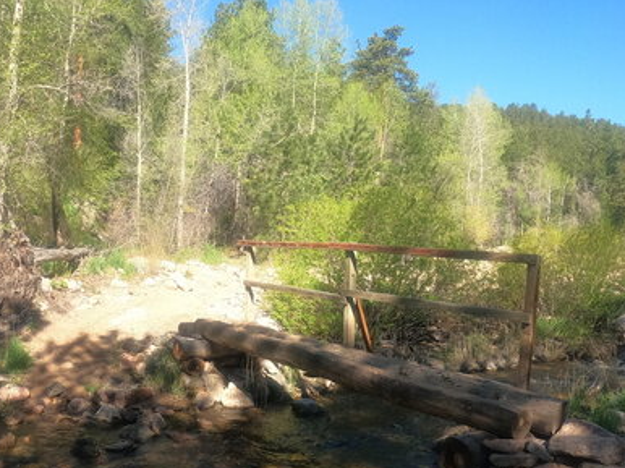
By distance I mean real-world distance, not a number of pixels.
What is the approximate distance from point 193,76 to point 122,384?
21496 millimetres

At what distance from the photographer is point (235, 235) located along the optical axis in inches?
1209

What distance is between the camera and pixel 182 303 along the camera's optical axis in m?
13.2

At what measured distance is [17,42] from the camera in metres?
15.5

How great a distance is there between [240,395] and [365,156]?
69.8 ft

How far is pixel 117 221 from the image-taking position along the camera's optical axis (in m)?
26.2

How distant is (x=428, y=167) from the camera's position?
35.0 metres

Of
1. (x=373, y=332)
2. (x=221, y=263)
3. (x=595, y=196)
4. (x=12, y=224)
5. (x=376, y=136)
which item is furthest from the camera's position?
(x=595, y=196)

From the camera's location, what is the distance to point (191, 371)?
10.4 m

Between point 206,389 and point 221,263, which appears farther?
point 221,263

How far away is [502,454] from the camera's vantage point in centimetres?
568

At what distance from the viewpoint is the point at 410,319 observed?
1212 centimetres

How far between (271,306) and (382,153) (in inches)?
999

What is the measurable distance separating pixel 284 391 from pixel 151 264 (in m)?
6.63

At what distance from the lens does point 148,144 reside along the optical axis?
28963 mm

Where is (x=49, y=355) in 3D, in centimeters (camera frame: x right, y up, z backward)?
(-389, -181, -1091)

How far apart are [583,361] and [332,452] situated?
731 cm

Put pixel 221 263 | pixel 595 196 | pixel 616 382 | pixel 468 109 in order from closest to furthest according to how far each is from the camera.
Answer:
pixel 616 382 < pixel 221 263 < pixel 468 109 < pixel 595 196

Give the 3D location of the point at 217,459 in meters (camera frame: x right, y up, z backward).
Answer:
(-0.98, -2.33, -7.55)

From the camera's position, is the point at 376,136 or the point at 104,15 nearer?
the point at 104,15

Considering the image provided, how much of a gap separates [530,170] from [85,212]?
45.0 meters

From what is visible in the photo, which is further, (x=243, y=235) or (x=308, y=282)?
(x=243, y=235)

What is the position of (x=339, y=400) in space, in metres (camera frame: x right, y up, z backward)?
(0.37, -2.33, -10.19)
